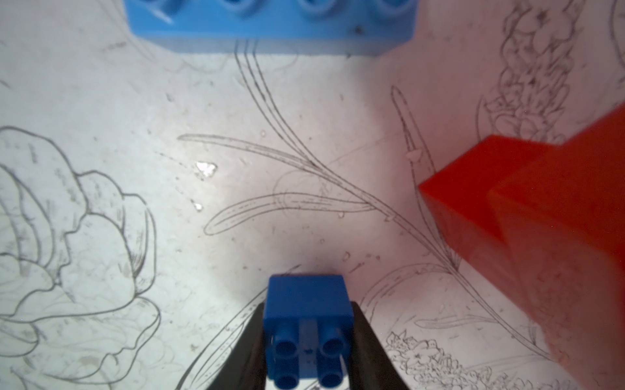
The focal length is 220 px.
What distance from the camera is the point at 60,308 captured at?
91 millimetres

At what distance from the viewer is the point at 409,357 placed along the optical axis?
11.9cm

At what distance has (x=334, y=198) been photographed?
0.276ft

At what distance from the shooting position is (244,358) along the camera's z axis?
66 millimetres

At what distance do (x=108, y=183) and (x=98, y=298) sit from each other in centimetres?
5.0

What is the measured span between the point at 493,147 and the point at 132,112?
11.9 cm

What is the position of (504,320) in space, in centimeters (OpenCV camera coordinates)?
(10.4, 6.4, 11.6)

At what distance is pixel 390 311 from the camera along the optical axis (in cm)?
10.6

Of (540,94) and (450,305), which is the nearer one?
(540,94)

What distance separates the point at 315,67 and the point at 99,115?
0.225 feet

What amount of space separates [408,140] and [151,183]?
3.60 inches

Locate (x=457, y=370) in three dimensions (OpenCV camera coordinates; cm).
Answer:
(8.7, 9.6, 12.7)

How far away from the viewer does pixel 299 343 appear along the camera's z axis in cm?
8.0

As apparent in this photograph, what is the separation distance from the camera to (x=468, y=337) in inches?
4.64

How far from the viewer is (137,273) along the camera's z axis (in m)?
0.088

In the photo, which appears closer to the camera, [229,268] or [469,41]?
[469,41]

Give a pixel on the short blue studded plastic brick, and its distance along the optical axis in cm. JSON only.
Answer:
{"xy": [307, 300], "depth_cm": 8.3}
